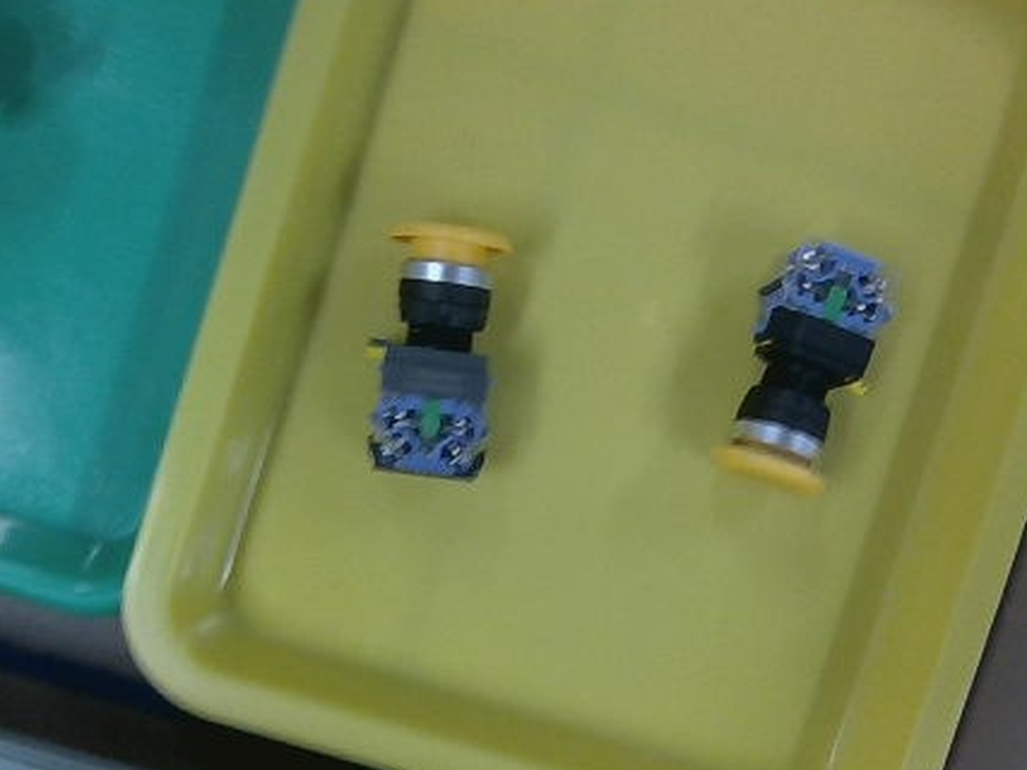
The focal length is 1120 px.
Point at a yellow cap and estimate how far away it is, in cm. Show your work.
Position in the image: (434, 241)
Opposite edges: (393, 236), (510, 250)
Span in pixels = sqrt((510 - 393)**2 + (250 - 236)**2) = 118 px
True span ~ 3.6 cm
Distance = focal length * true span / span in pixels = 1120 * 3.6 / 118 = 34.2 cm
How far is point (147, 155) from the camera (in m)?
0.358
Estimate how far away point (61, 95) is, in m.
0.356
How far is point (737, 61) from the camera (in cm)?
36.6
